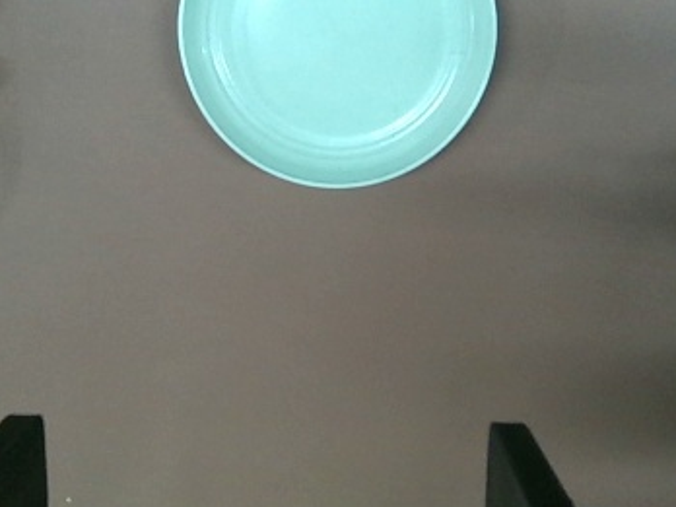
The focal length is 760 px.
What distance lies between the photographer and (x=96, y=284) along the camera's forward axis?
0.564 metres

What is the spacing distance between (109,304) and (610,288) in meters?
0.369

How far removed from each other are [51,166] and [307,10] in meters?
0.215

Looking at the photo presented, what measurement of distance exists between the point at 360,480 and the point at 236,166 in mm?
277

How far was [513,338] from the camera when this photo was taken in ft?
1.868

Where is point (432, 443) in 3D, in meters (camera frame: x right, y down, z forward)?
(0.073, 0.147, 0.608)

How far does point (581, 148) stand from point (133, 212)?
31.8 centimetres

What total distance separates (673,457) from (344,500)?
0.259m

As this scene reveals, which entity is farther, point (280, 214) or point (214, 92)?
point (280, 214)

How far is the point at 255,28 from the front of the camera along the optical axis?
48.0cm

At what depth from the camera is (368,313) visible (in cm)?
56.6

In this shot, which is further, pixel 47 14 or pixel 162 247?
pixel 162 247

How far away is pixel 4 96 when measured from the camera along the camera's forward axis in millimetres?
509

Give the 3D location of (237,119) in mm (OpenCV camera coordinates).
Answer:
(-67, -90, 495)

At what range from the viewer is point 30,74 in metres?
0.503

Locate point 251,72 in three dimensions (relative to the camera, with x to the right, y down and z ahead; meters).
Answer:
(-0.058, -0.120, 0.491)

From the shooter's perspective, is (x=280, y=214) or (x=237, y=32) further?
(x=280, y=214)

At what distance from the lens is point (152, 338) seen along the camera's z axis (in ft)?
1.902

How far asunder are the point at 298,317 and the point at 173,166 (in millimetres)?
145

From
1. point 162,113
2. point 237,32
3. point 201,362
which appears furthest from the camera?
point 201,362

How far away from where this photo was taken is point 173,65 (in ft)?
1.634

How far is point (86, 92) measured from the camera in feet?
1.664

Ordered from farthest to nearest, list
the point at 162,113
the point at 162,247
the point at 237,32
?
the point at 162,247
the point at 162,113
the point at 237,32
